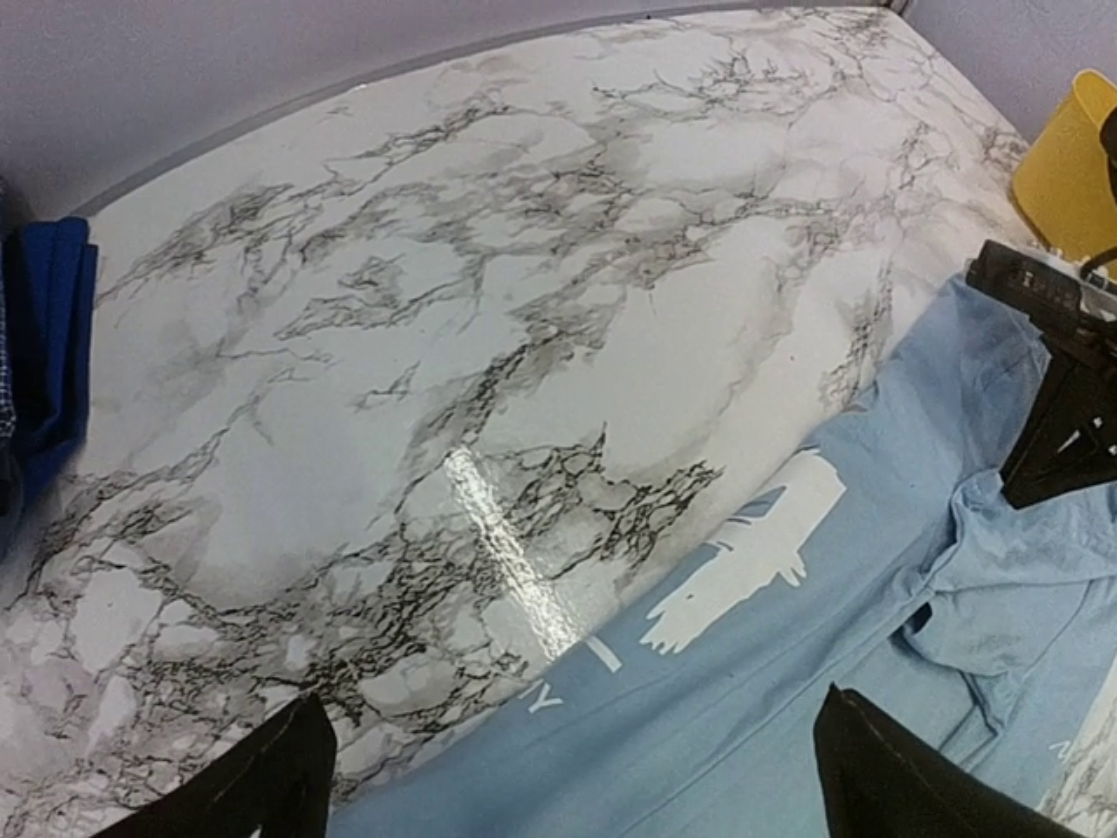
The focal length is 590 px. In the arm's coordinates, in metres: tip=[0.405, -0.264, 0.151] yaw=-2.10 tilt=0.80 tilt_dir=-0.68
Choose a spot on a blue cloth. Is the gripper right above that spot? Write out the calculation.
Blue cloth: at (878, 571)
Spot straight below the gripper: (526, 687)
Error right in the picture: about 0.163 m
Error up in the picture: about 0.040 m
Picture right, in the arm's axes = (cos(yaw), sin(yaw)) = (cos(-2.10), sin(-2.10)) = (-0.505, -0.863)
Picture up, in the arm's axes = (-sin(yaw), cos(yaw)) = (0.863, -0.505)
Move = error right * picture right + error up * picture up = 0.163 * (-0.505, -0.863) + 0.040 * (0.863, -0.505) = (-0.048, -0.161) m
New position = tip + move = (0.405, -0.264) + (-0.048, -0.161) = (0.357, -0.425) m
Distance to move = sqrt((-0.048)^2 + (-0.161)^2) = 0.168 m
Lined up (within 0.02 m)? 0.168 >= 0.02, so no
